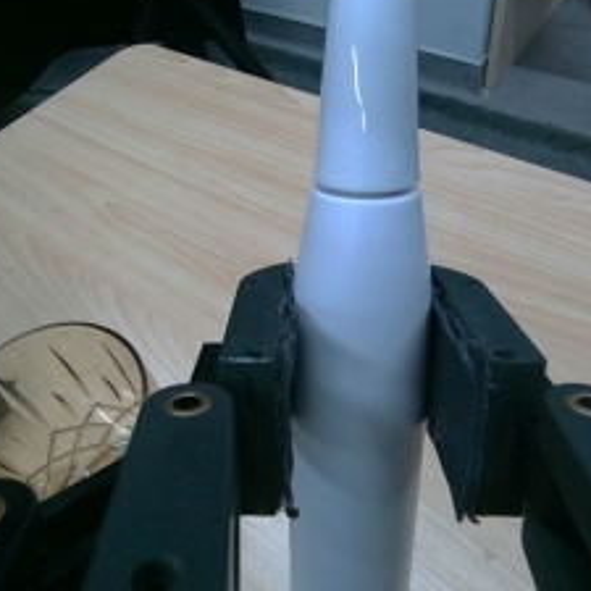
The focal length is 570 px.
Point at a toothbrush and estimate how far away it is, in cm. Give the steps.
Pixel: (363, 224)
Opposite edges: (295, 275), (429, 276)
Span in pixels = √((429 - 295)² + (276 - 275)²) = 134 px
Physical span ≈ 2.1 cm
Depth = focal length × physical span / span in pixels = 570 × 2.1 / 134 = 8.9 cm
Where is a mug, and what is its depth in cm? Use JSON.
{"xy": [35, 397], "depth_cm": 23.9}
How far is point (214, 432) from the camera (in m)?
0.064
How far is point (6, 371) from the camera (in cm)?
22.6
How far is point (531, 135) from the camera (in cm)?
127.5
